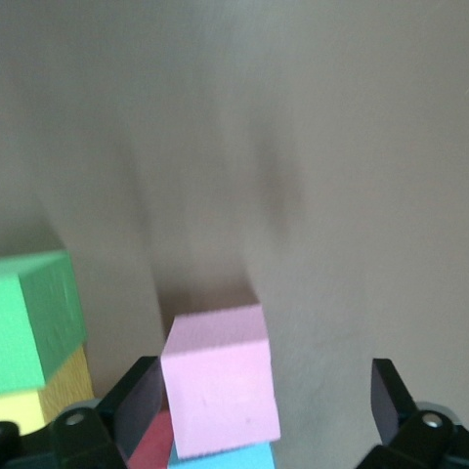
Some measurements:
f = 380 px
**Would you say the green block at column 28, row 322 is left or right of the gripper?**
left

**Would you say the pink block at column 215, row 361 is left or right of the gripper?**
left

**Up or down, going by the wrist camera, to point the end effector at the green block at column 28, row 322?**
up

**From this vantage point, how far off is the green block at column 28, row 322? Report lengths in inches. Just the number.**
7.4

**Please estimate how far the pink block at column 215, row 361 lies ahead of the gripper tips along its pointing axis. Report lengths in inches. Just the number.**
1.0

